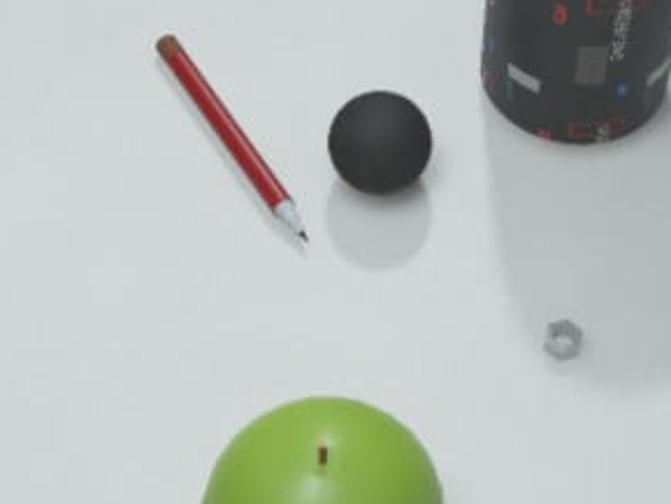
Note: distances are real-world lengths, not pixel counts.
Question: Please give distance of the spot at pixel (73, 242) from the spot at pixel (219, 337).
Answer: About 2.7 inches

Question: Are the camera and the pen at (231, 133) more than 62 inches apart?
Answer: Nope

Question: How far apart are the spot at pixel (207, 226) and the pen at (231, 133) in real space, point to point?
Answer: About 1.6 inches

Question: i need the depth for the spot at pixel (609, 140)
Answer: About 27.5 inches

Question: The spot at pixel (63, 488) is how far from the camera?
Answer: About 24.4 inches

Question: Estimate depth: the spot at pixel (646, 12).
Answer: About 25.3 inches

